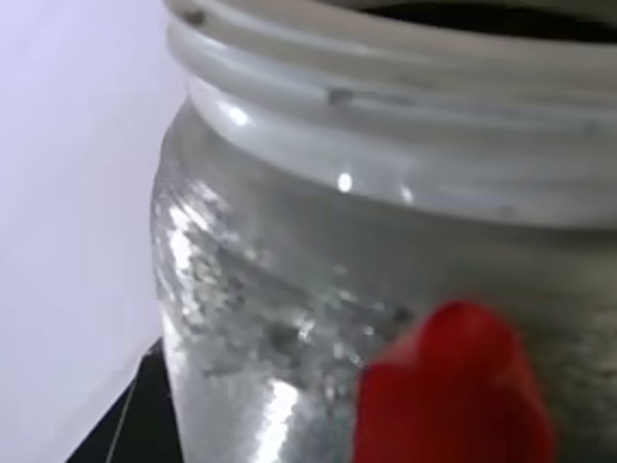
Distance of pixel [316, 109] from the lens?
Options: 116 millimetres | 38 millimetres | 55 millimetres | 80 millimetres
55 millimetres
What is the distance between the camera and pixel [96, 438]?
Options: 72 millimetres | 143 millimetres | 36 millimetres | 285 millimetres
72 millimetres
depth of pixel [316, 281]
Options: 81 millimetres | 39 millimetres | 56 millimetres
56 millimetres
